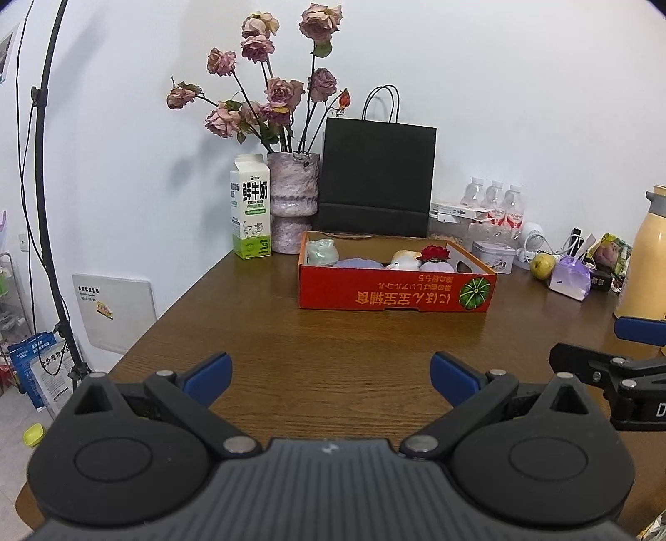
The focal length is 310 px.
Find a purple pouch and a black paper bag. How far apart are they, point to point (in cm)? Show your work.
Purple pouch: pixel (570, 281), depth ≈ 58.0 cm
Black paper bag: pixel (376, 177), depth ≈ 67.9 cm
Difference across the image ≈ 52.4 cm
Depth difference = 67.9 - 58.0 = 9.9 cm
Total distance = √(difference across the image² + depth difference²) = √(52.4² + 9.9²) = 53.3 cm
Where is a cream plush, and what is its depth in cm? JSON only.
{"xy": [403, 258], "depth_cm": 56.1}
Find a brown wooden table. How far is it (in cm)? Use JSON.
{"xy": [316, 354], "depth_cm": 37.4}
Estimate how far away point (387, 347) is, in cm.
39.6
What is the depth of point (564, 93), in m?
0.636
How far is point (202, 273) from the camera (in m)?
0.906
